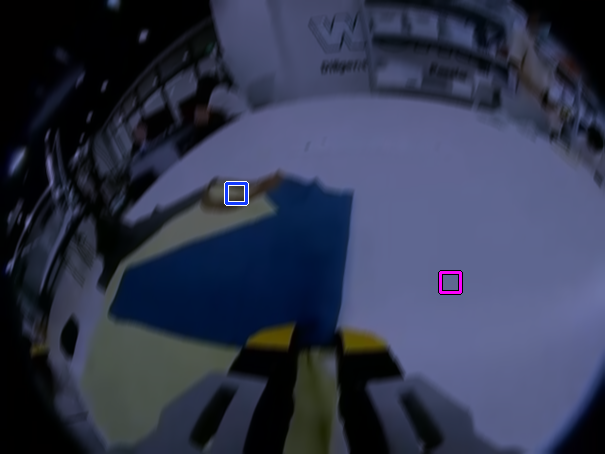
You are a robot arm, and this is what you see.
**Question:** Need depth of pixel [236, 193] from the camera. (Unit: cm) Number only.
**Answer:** 25.5

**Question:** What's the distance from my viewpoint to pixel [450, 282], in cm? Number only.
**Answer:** 12.4

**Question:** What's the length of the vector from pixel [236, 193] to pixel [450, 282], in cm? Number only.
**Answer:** 26.4

